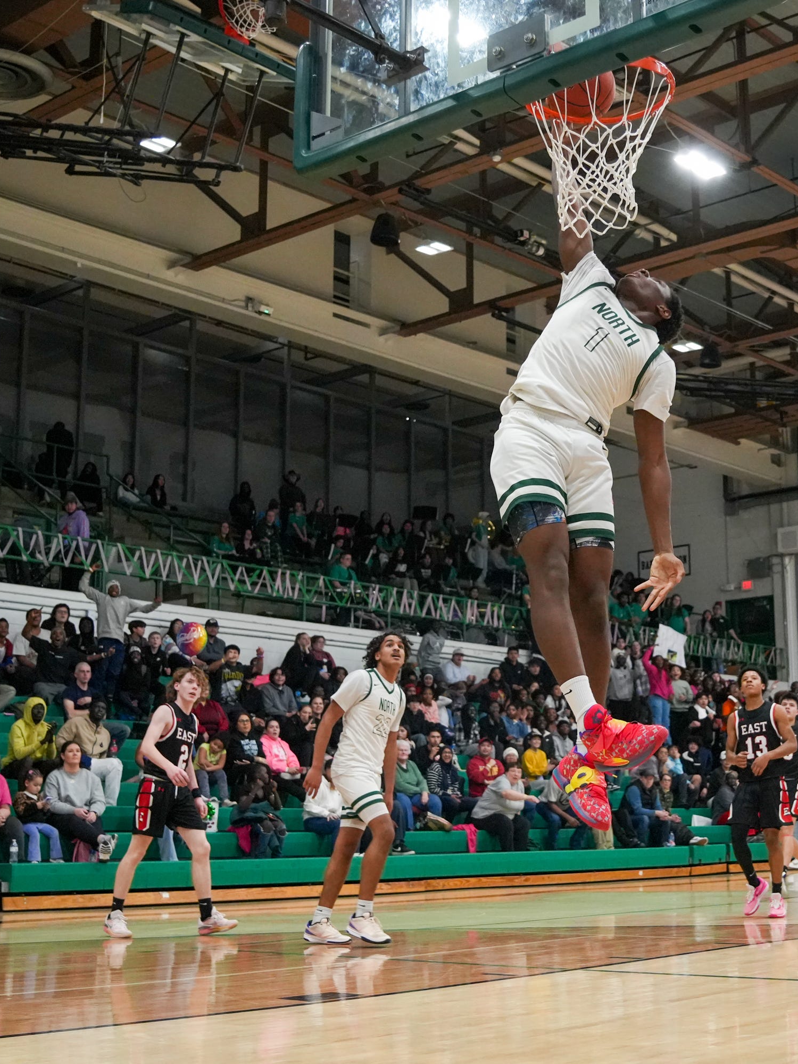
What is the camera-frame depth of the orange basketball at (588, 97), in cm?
595.7
